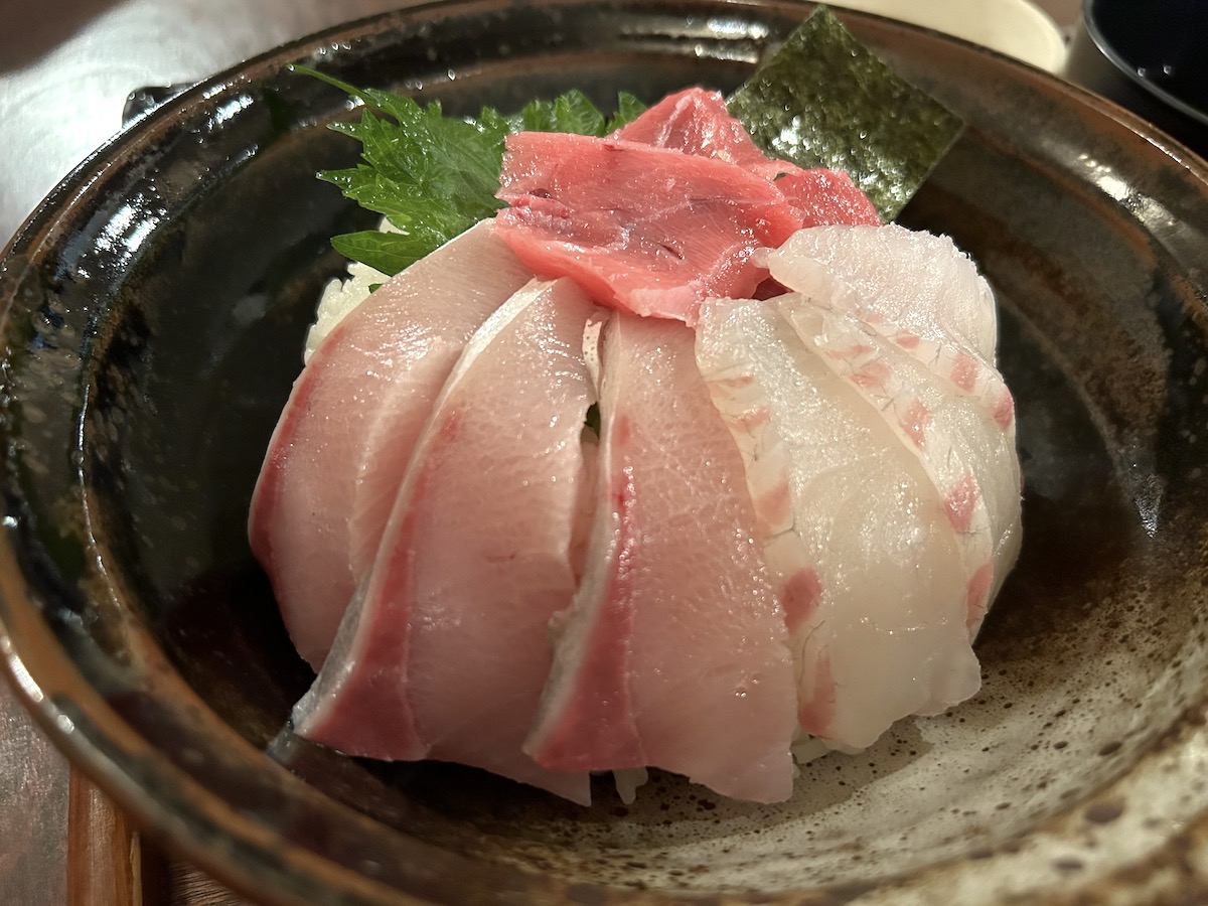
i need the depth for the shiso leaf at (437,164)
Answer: 18.6 cm.
